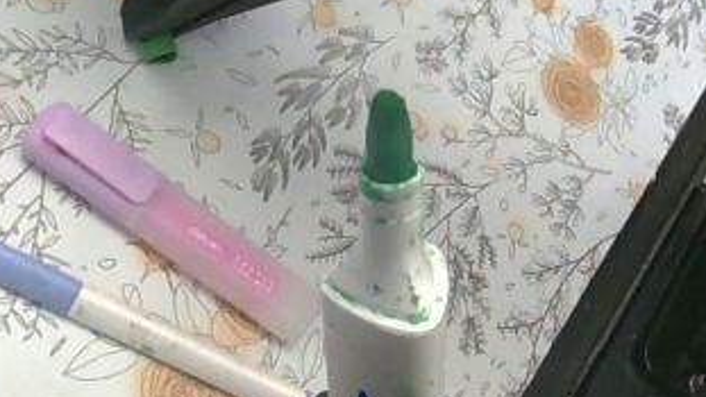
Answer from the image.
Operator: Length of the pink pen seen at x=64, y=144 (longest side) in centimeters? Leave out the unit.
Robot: 11.6
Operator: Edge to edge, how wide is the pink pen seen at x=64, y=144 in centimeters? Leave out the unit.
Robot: 2.2
